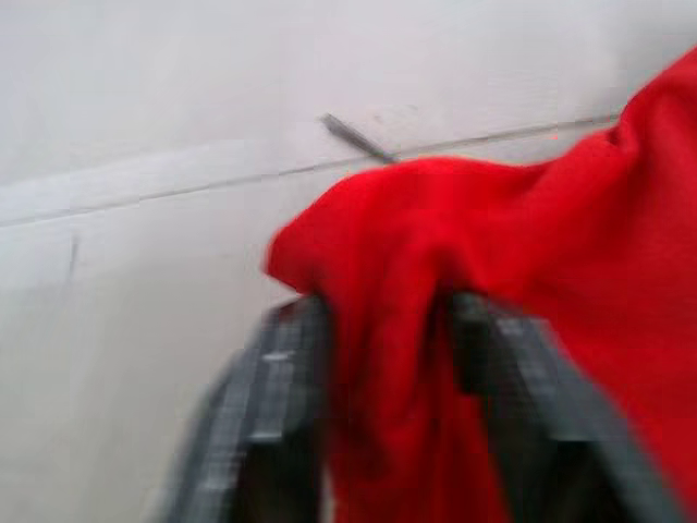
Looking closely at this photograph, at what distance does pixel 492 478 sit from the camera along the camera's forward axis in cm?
8.1

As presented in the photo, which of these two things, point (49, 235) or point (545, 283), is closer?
point (545, 283)

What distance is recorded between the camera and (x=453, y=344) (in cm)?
8.3

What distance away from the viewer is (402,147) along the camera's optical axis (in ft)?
0.477

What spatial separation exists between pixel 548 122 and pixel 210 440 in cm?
13.8

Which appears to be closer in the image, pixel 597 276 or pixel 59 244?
pixel 597 276

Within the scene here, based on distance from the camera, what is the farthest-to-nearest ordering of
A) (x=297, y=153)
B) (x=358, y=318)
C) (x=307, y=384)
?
(x=297, y=153) > (x=358, y=318) > (x=307, y=384)

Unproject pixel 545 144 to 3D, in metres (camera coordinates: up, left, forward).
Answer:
(0.038, -0.064, 0.137)

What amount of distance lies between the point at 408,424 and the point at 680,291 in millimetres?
68

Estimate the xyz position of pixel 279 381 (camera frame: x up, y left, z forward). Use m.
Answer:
(-0.018, 0.010, 0.065)

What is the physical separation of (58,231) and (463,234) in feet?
0.494

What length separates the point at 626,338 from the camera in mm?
94

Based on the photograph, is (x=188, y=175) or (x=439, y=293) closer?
(x=439, y=293)

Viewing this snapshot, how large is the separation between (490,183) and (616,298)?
39 millimetres

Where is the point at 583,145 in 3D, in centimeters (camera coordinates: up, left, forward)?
(3.0, -6.2, 11.0)

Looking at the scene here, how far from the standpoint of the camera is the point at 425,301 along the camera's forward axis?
8.6cm

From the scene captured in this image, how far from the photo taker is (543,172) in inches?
4.31

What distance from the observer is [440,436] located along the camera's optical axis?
0.286 ft

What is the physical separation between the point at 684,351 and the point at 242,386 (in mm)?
92

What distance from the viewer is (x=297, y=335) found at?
7.2cm

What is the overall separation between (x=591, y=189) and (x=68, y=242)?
0.172m

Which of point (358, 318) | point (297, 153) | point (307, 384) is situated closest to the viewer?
point (307, 384)

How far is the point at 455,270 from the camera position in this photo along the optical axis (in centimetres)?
8.8
